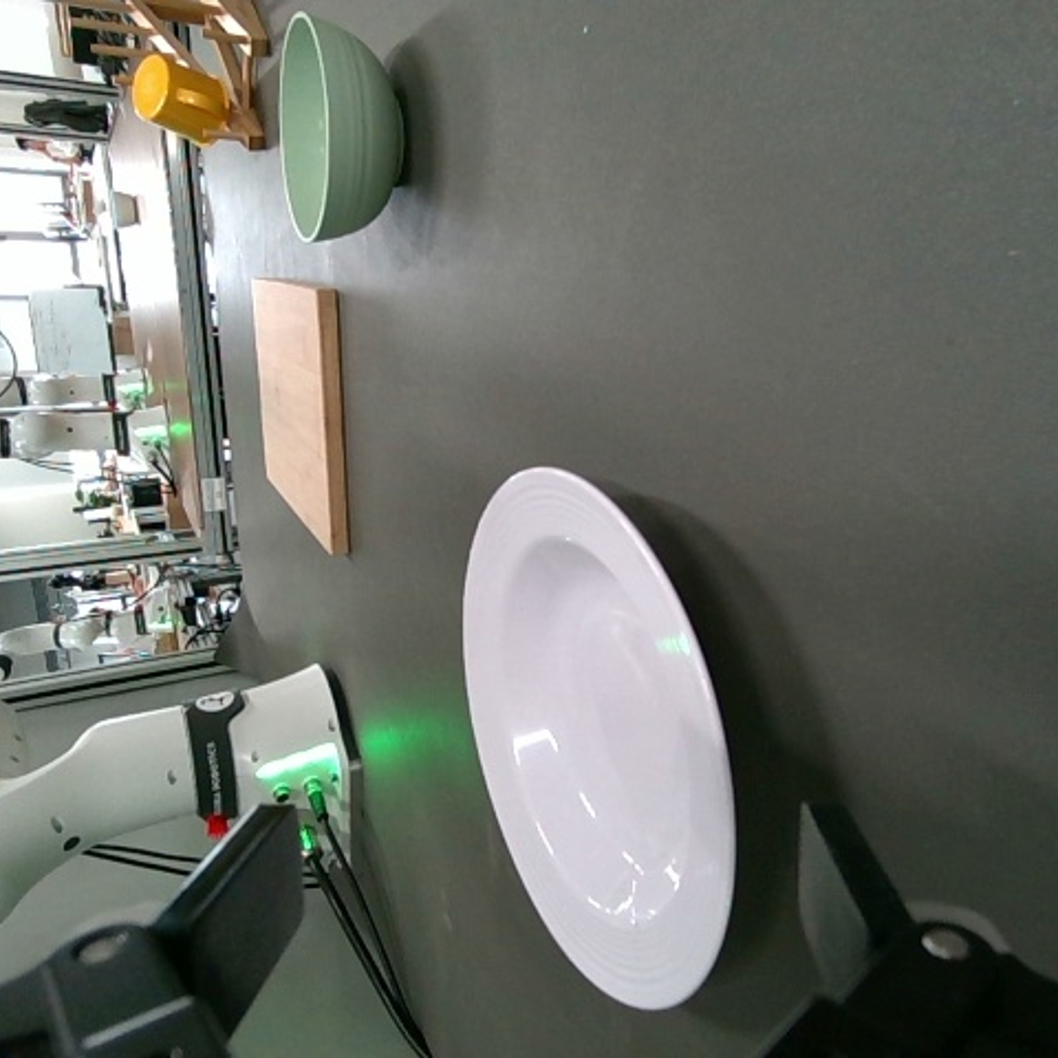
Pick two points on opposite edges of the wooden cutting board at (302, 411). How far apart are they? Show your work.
Actual size ≈ 23.9 cm
Opposite edges: (293, 282), (311, 533)
Apparent size = √((311 - 293)² + (533 - 282)²) = 252 px
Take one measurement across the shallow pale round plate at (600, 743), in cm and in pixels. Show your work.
Actual size ≈ 20.7 cm
Opposite edges: (533, 471), (666, 1006)
Apparent size = √((666 - 533)² + (1006 - 471)²) = 551 px
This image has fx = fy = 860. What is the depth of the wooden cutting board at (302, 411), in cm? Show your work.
Depth = focal length × actual size / apparent size = 860 × 23.9 / 252 = 81.6 cm
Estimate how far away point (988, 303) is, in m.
0.204
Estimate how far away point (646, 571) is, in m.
0.282
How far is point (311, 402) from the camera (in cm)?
77.6
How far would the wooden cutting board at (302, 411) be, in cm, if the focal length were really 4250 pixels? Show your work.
Depth = focal length × actual size / apparent size = 4250 × 23.9 / 252 = 403.1 cm
